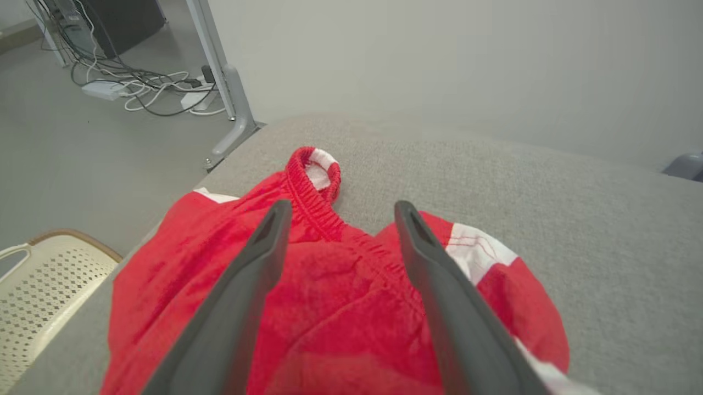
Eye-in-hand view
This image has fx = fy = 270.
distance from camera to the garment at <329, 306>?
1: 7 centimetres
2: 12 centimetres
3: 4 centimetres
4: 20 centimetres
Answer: 2
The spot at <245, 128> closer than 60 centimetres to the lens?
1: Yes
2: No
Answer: 2
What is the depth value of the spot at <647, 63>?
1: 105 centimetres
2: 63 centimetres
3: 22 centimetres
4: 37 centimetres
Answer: 4
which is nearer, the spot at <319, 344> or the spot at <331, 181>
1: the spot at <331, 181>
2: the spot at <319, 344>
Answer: 2
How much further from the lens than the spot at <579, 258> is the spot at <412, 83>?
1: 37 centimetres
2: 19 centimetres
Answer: 1
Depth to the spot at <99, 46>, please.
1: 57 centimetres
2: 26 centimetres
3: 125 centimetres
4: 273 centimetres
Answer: 3
